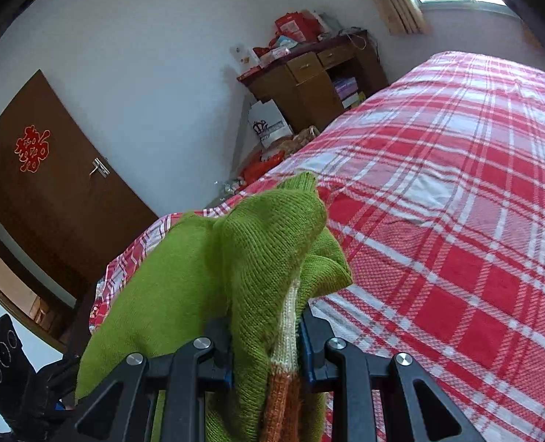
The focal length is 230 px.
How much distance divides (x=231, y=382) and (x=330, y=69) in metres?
2.00

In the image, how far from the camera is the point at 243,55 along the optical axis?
1.38 meters

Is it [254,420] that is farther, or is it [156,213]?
[156,213]

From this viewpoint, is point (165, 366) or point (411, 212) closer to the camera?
point (165, 366)

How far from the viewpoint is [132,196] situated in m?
1.34

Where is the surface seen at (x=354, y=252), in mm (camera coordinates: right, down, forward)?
(69, 25, 177)

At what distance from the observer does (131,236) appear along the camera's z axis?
4.593 feet

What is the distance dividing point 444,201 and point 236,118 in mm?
1801

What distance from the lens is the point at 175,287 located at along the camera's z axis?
167mm

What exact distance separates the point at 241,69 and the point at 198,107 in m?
0.46

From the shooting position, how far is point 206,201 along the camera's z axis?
5.867 ft

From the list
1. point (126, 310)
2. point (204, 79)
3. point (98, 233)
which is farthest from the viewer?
point (204, 79)

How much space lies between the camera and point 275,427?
0.07m

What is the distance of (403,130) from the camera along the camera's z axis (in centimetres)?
26.5

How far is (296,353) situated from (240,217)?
0.08 metres

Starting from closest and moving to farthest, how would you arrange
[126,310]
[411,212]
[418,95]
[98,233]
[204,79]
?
1. [126,310]
2. [411,212]
3. [418,95]
4. [98,233]
5. [204,79]

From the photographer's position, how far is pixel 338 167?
27.0 centimetres

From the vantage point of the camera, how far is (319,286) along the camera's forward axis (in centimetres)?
11.1

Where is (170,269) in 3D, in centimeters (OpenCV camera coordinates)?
(-9.1, 4.2, 18.3)

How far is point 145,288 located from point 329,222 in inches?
7.22

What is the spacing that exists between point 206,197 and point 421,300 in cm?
179.3

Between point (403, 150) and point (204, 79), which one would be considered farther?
point (204, 79)

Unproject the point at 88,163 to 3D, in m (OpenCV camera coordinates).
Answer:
(-1.217, -0.424, 1.096)
